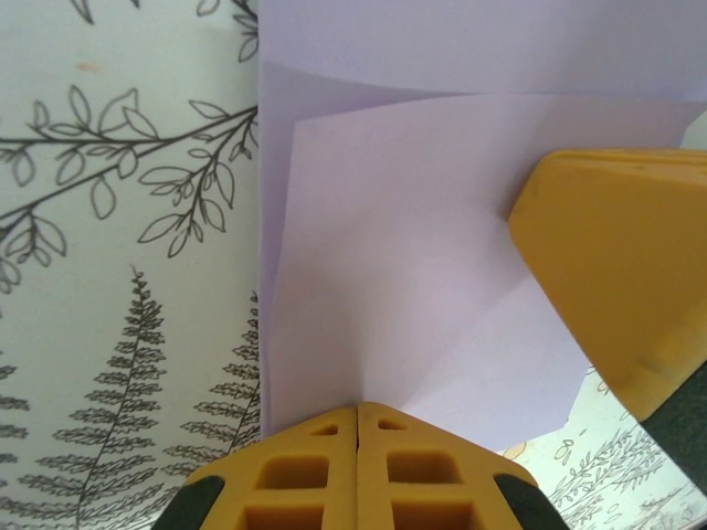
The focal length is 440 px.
Q1. What distance lies between the paper at (x=411, y=308) and the tips of the gripper (cm)? Answer in a sentence.
A1. The separation between the fingertips and the paper at (x=411, y=308) measures 2.9 centimeters.

